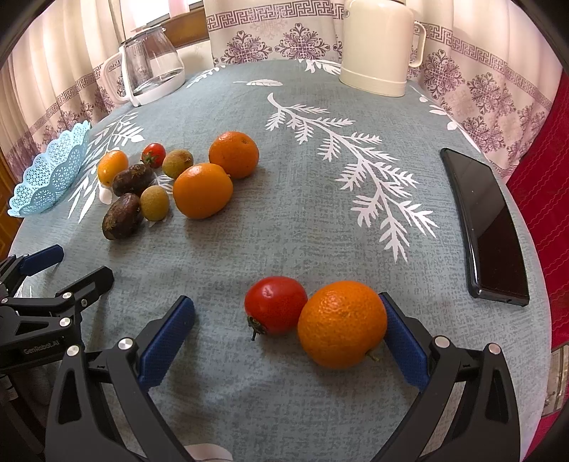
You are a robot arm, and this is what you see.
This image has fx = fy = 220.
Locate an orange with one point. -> [341, 323]
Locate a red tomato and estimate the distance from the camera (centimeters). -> [275, 305], 9 centimeters
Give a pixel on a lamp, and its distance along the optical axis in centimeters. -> I can't find the lamp in this picture.
